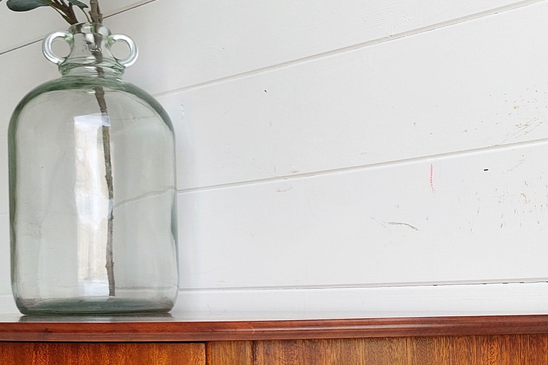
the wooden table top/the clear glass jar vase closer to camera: The wooden table top
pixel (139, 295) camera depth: 1.7 m
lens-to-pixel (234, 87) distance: 1.8 m
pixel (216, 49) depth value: 1.9 m
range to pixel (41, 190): 1.7 m
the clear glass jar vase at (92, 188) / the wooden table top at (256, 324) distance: 0.5 m
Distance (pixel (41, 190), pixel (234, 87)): 0.3 m
